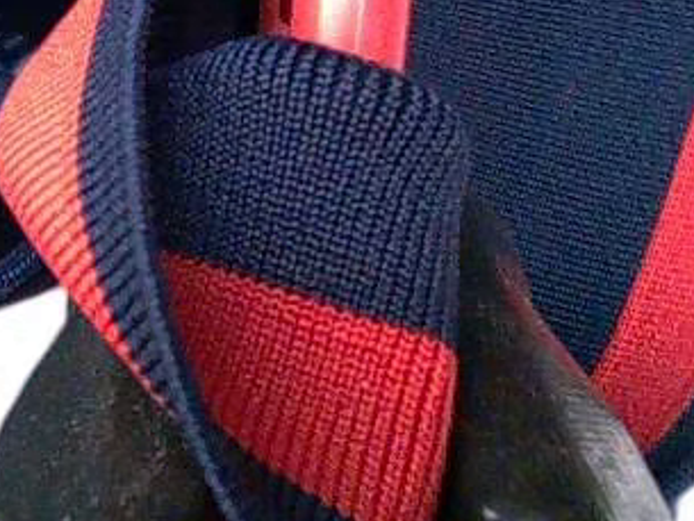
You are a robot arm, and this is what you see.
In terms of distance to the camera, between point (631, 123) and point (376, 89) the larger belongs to point (631, 123).
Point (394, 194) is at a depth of sixty-two millimetres.
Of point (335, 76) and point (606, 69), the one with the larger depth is point (606, 69).
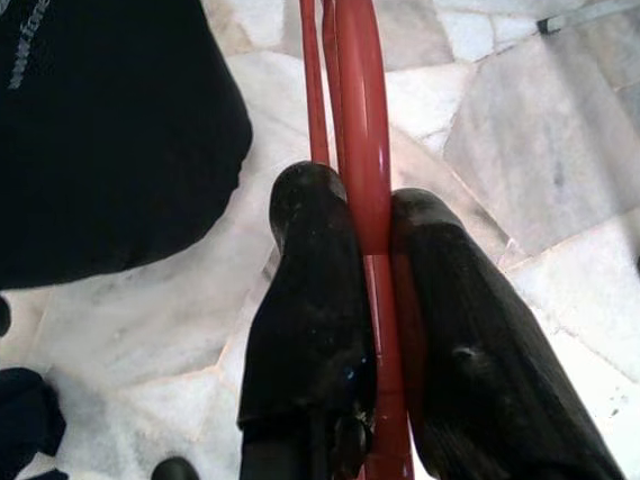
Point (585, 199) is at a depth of six hundred seventy-two millimetres.
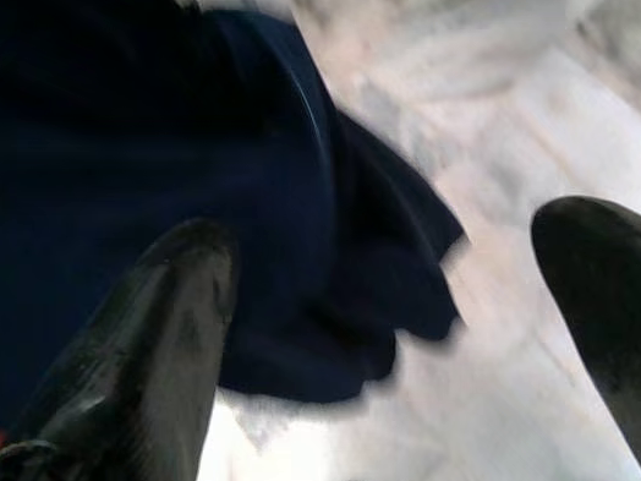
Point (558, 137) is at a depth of seven hundred three millimetres.
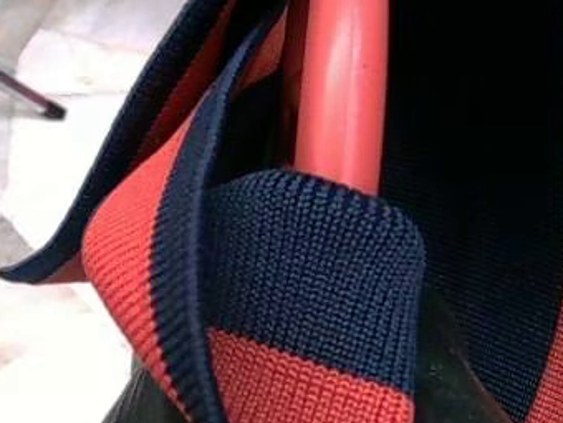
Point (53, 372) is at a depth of eight hundred eighty-two millimetres.
